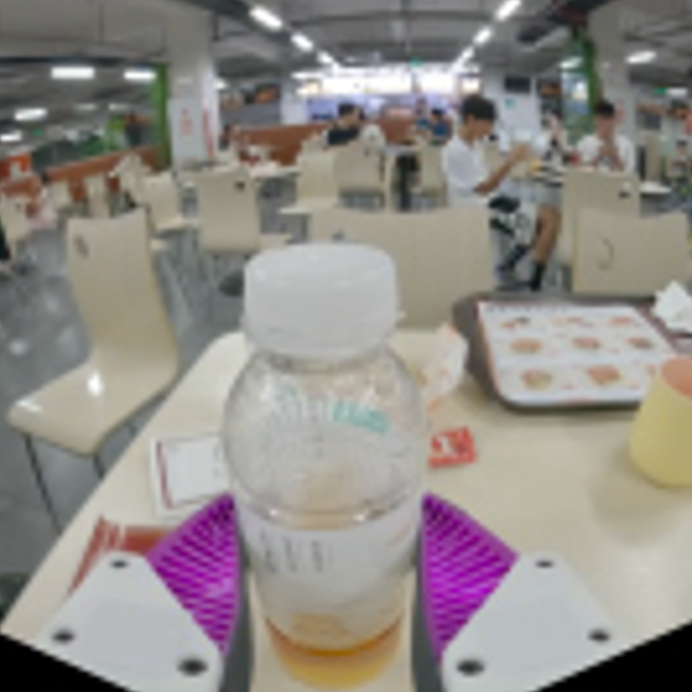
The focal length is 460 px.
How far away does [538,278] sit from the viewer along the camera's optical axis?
100.60 inches

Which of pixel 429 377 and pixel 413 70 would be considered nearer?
pixel 429 377

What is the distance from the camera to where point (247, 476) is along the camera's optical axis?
0.102 m

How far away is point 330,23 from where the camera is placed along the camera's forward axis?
6539mm

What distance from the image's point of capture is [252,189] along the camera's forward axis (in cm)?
204.1

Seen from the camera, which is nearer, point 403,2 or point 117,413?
point 117,413

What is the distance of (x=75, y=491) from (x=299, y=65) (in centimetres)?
778.8

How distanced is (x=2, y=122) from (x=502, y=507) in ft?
29.491

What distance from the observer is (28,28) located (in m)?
3.762

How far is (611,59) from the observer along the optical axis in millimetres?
5227

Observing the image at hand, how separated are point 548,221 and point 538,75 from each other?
6.190 meters

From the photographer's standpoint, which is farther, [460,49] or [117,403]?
[460,49]

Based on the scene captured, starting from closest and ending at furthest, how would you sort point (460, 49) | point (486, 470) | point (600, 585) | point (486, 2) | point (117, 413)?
1. point (600, 585)
2. point (486, 470)
3. point (117, 413)
4. point (486, 2)
5. point (460, 49)

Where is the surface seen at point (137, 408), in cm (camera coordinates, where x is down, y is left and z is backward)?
(16.2, 52.1, -105.5)

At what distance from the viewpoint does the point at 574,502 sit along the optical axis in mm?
326

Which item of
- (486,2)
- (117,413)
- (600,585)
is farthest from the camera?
(486,2)

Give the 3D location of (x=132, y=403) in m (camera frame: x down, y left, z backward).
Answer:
(0.152, 0.542, -1.068)

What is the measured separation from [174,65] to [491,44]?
5.563 metres

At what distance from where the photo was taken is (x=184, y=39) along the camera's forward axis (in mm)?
6135

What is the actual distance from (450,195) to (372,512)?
2643 mm

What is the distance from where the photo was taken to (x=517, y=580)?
9.0cm

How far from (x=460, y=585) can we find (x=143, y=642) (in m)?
0.072

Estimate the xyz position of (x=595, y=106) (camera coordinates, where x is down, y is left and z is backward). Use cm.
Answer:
(-173.1, -186.8, -263.4)
